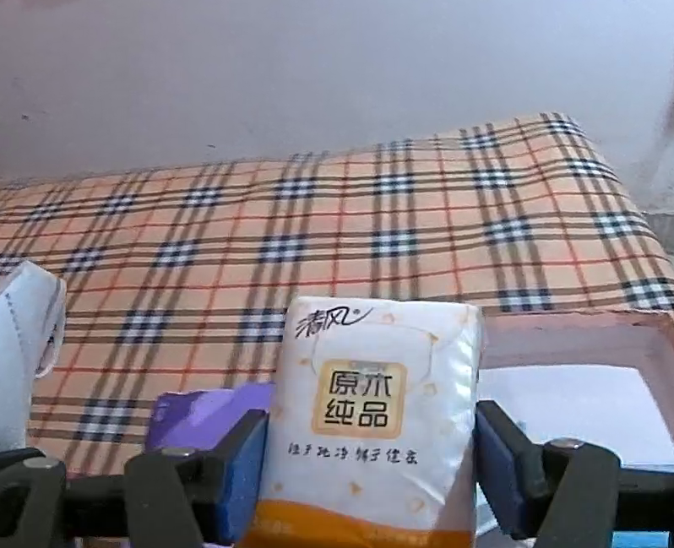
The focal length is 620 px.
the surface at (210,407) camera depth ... 12.0 inches
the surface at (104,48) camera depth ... 42.9 inches
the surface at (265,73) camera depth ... 43.1 inches
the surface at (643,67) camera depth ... 39.3 inches
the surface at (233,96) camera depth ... 44.4 inches
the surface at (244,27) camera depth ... 41.3 inches
